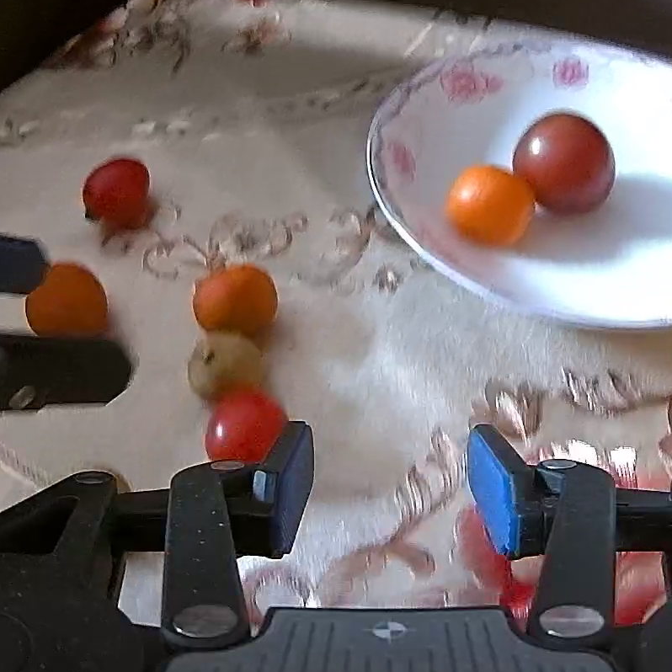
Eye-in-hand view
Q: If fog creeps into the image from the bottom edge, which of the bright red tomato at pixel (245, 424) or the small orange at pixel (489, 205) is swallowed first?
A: the bright red tomato
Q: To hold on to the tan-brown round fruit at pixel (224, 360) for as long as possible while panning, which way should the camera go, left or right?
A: left
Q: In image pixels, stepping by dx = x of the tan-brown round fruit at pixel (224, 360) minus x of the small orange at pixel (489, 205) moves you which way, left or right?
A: left
